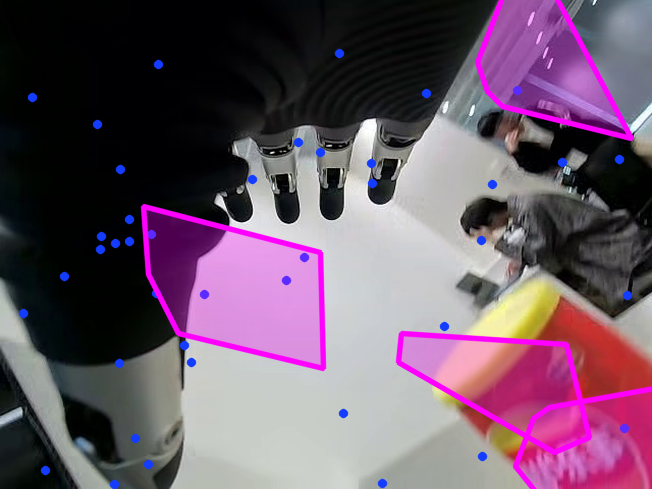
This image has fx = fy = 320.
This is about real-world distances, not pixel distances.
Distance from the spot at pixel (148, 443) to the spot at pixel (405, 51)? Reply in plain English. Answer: ~9.1 cm
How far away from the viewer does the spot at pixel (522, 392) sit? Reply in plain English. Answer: Depth: 14.3 cm.
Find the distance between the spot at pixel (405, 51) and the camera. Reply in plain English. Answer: Around 5.9 cm.
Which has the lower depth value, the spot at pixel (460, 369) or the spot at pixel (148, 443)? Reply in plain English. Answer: The spot at pixel (148, 443) is closest.
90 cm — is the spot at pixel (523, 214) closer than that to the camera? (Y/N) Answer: N
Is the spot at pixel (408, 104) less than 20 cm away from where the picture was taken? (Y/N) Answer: Y
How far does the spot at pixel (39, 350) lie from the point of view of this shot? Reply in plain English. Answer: The depth is 5.4 cm.
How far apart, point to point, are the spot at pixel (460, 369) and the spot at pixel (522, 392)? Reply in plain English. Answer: 2.6 cm or so.
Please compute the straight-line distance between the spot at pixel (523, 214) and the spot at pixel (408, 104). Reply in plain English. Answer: roughly 184.6 cm
